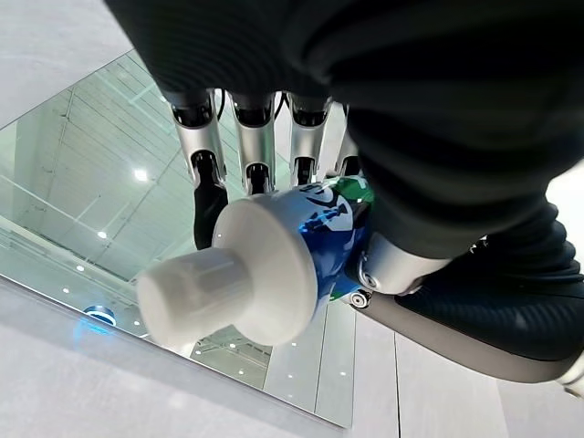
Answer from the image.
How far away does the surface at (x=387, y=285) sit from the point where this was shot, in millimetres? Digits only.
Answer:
105
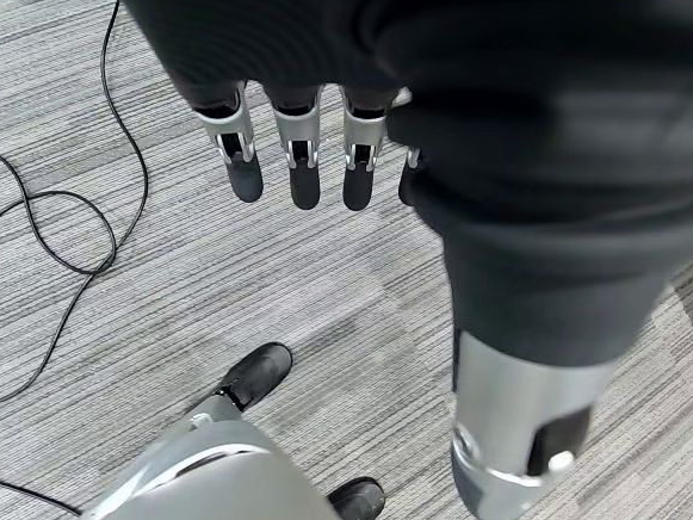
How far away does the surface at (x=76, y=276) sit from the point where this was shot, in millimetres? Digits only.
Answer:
575
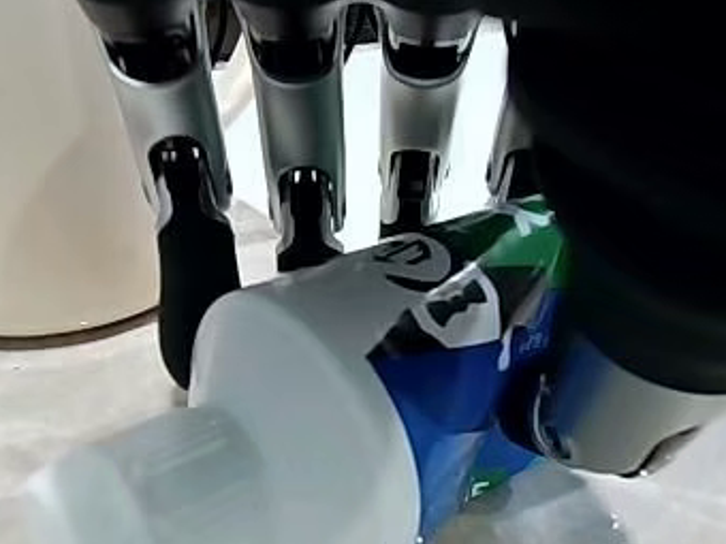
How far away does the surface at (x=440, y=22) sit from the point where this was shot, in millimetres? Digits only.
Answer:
120
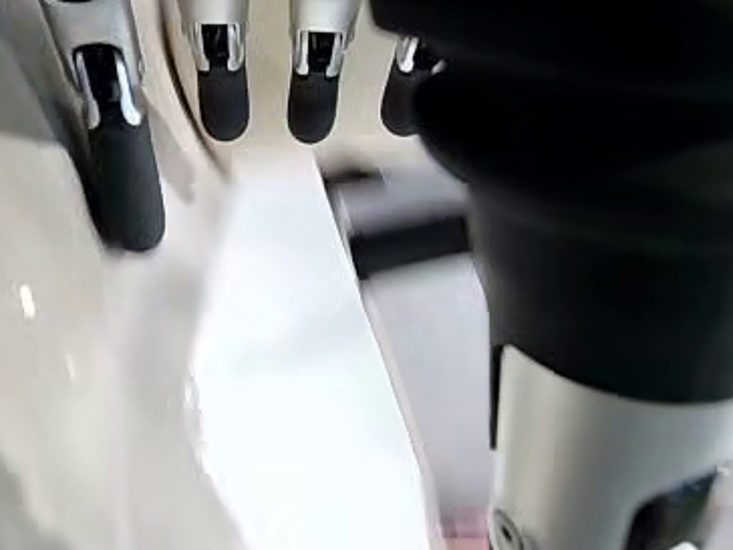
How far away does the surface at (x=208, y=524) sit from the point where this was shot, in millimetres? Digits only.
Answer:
167
